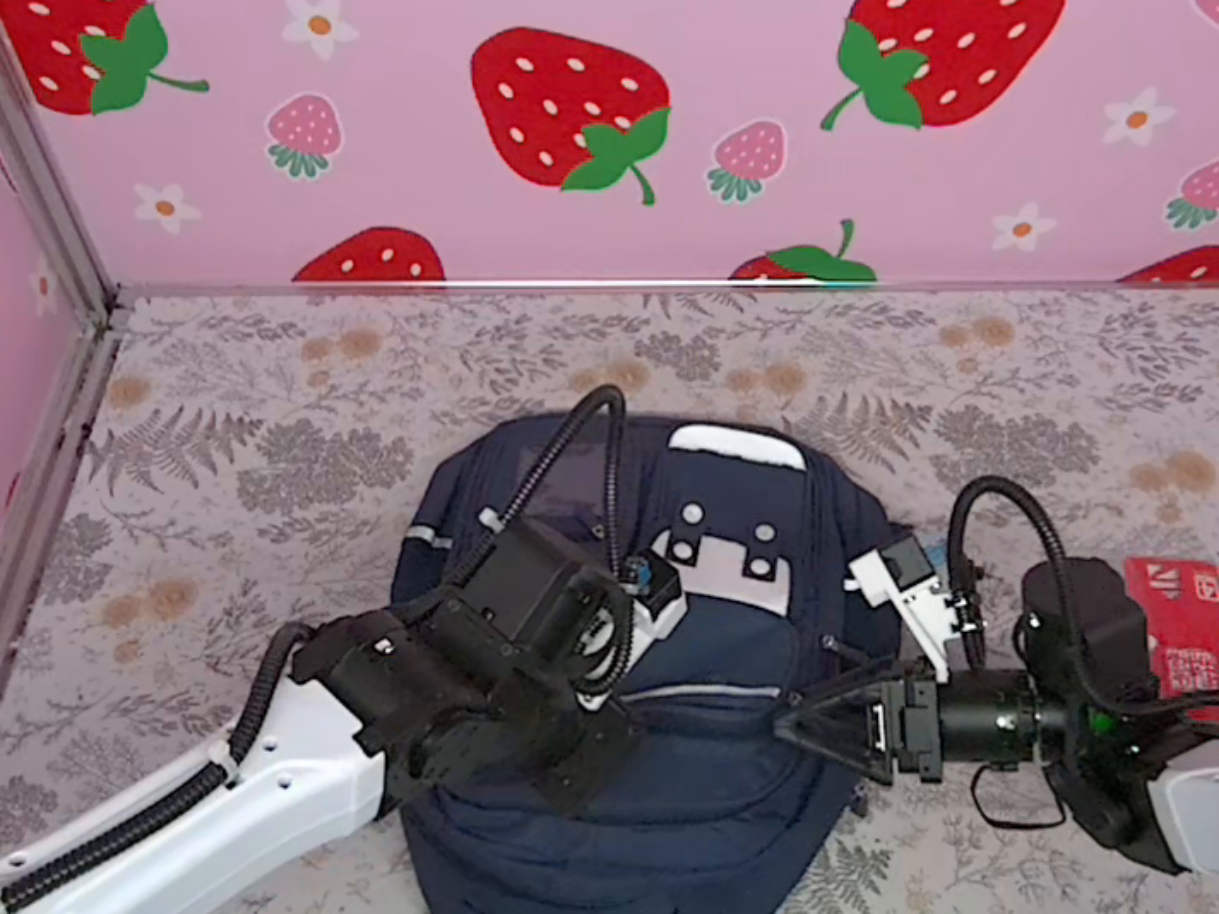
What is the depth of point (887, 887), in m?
0.872
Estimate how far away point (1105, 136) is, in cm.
115.3
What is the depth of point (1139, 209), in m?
1.211
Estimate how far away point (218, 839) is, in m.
0.487
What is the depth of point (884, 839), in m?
0.896
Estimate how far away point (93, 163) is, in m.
1.147
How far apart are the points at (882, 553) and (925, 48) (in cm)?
50.6
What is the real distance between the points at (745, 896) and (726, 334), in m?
0.563
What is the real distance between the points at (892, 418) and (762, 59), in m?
0.344
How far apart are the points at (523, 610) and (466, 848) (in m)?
0.270
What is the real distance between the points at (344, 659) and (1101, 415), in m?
0.823
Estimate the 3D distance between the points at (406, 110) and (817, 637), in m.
0.596
